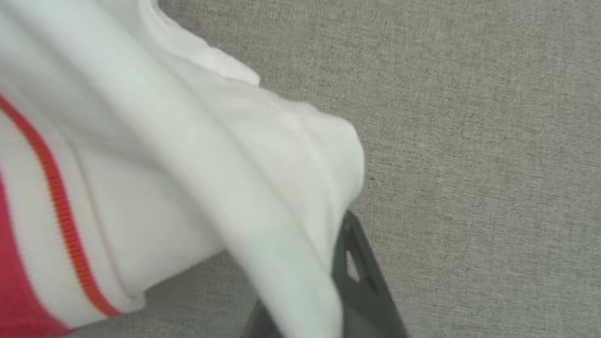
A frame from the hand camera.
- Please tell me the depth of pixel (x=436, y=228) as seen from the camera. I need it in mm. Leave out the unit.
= 181
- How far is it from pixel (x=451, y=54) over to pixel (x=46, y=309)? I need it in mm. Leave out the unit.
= 177
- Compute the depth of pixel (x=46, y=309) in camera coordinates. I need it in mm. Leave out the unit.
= 94
